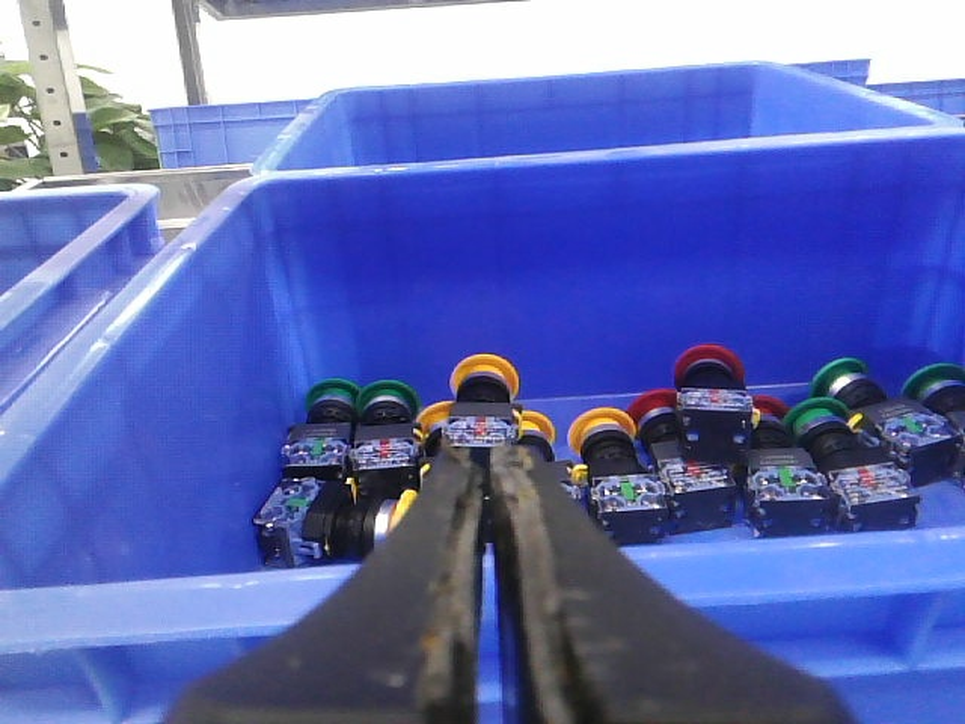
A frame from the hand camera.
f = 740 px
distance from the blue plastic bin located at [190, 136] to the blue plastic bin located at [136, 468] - 126.0 centimeters
